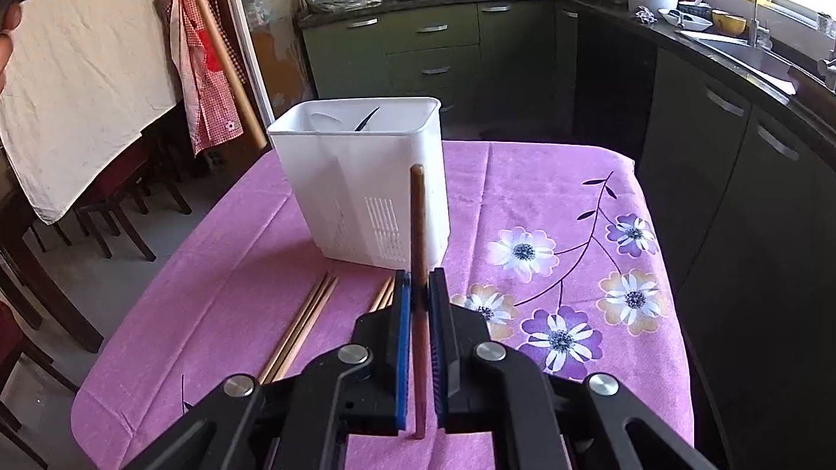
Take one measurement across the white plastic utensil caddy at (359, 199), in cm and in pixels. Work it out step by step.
Real size ≈ 16.1 cm
Opposite edges: (352, 99), (365, 263)
Size in the image = √((365 - 352)² + (263 - 99)²) = 165 px
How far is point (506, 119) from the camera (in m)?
1.96
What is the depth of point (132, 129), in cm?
90.8
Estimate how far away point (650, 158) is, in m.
0.98
